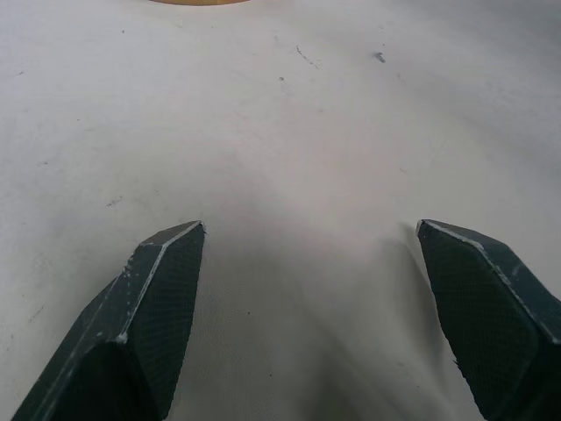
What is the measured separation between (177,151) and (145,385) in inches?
3.32

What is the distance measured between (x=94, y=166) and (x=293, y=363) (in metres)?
0.092

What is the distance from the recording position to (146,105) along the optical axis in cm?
13.9

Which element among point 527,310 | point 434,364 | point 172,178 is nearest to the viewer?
point 527,310

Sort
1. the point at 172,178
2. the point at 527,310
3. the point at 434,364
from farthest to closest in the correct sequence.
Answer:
the point at 172,178 → the point at 434,364 → the point at 527,310

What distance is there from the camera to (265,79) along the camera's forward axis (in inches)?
6.17

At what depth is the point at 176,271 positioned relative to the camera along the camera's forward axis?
0.079 meters

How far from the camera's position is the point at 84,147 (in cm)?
12.3

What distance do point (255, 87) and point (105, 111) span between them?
62 mm

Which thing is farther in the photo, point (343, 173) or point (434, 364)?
point (343, 173)

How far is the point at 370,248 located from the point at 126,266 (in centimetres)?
7.0

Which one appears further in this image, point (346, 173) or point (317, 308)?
point (346, 173)

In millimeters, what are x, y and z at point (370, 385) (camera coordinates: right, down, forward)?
(22, 43, 86)

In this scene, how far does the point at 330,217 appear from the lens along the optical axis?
114 millimetres

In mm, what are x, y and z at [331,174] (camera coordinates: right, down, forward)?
(18, -14, 125)

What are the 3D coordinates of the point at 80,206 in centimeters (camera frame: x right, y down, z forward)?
(-6.3, -0.2, 10.8)

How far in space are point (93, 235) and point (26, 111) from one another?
0.222 ft

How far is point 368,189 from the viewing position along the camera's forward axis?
12.2 centimetres

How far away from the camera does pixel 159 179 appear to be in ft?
0.385

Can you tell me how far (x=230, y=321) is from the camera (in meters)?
0.092

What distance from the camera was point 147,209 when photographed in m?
0.110

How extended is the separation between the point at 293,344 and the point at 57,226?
78 millimetres
